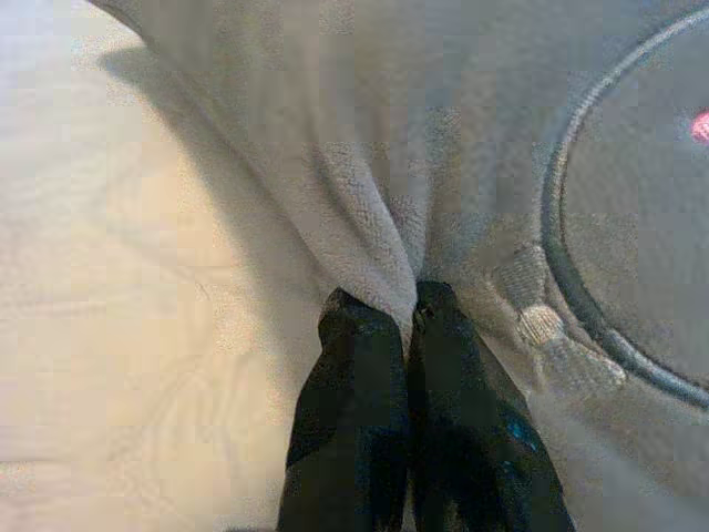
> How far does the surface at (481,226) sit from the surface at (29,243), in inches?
10 inches
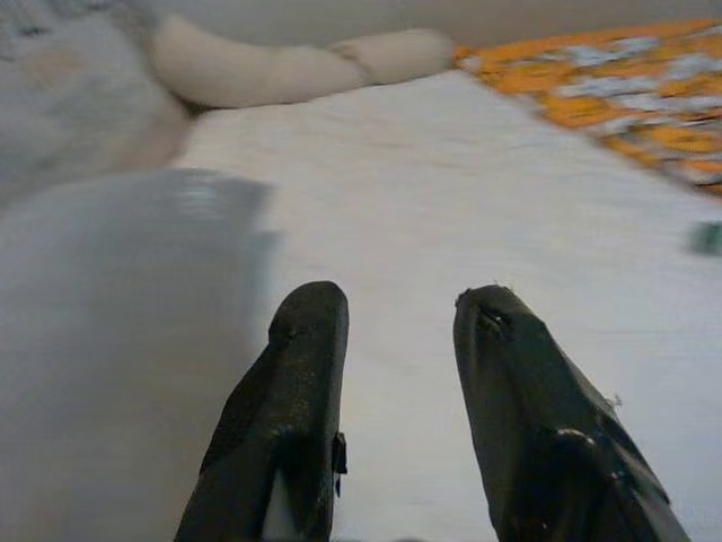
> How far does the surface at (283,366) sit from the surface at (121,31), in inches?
44 inches
